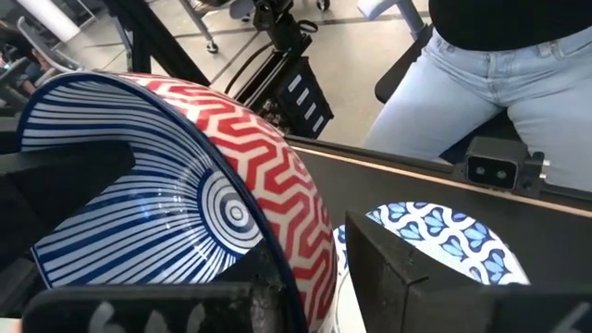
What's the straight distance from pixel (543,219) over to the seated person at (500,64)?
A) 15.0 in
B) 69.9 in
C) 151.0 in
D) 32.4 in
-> A
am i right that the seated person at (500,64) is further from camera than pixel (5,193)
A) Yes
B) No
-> A
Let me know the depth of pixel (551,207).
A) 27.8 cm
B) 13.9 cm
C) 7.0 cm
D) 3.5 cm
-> A
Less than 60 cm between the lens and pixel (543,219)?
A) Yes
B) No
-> A
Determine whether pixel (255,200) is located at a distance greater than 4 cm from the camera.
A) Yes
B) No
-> A
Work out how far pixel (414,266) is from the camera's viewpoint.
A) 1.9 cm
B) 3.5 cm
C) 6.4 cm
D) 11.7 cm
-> C
